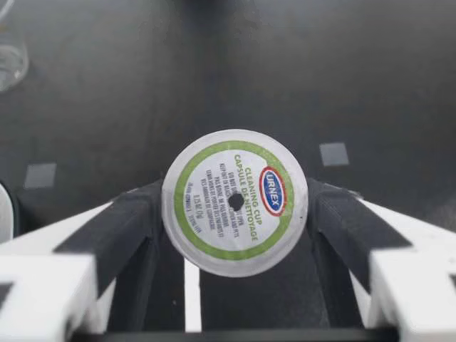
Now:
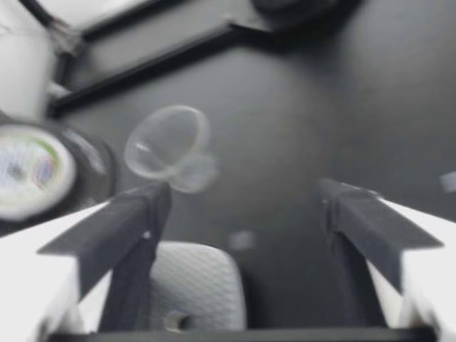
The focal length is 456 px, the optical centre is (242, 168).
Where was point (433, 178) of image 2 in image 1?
[312, 146]
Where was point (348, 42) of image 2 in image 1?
out of view
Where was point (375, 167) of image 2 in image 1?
[246, 117]
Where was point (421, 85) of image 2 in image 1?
[321, 36]
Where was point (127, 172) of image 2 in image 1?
out of view
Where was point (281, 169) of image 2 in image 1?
[124, 93]
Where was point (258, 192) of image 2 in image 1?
[85, 116]
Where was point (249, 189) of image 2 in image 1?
[73, 110]
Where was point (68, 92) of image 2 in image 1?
out of view
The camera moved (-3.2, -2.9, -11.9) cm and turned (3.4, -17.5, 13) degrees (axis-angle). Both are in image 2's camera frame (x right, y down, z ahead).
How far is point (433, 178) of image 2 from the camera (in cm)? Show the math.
In image 1: (312, 146)
Lens distortion: small
Without the rotation = (312, 146) rotated by (-3.4, 17.5, -13) degrees = (460, 139)
Disparity in y = 139 − 178 = -39 px
Pixels from centre = 139 − 168 = -29 px
Depth = (focal length × move down − pixels from centre × move ahead) ÷ disparity = (456 × (-2.9) − (-29) × (-11.9)) ÷ (-39) = (-1322.4 − 345.1) ÷ (-39) = -1667.5 ÷ (-39) = 42.8 cm
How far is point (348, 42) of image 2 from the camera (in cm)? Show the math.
In image 1: out of view, so can't triangulate
Depth ≈ 55.4 cm
